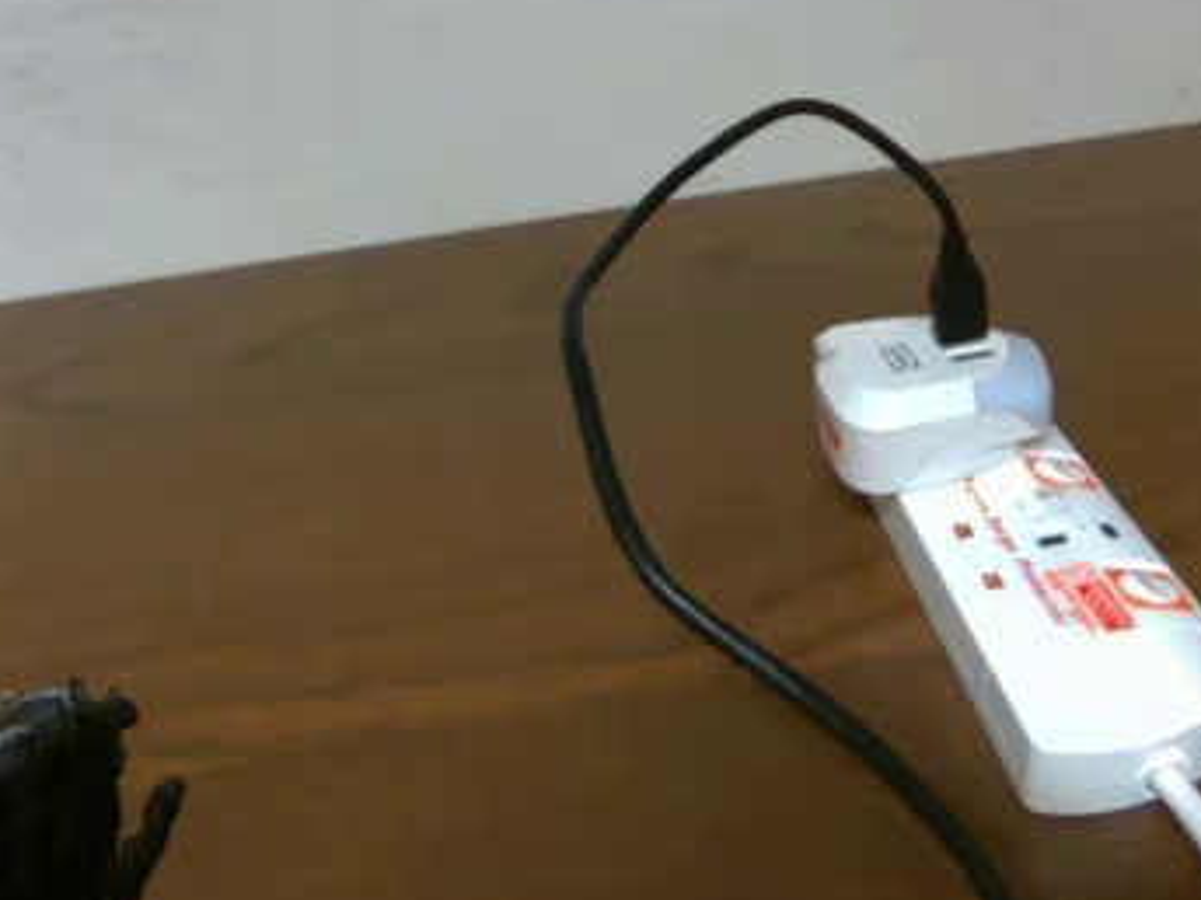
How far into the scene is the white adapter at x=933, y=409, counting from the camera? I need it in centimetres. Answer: 33.8
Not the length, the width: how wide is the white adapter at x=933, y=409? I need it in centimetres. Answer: 6.9
